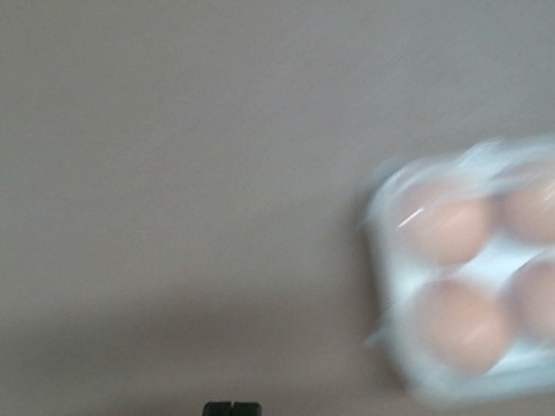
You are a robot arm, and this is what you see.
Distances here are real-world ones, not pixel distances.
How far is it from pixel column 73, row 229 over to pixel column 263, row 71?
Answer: 0.123 m
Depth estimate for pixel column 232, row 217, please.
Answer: It's about 0.290 m away.
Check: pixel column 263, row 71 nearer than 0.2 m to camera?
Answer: No.
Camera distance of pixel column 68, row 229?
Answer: Its depth is about 0.291 m.
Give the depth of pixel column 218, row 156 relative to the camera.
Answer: Around 0.290 m.
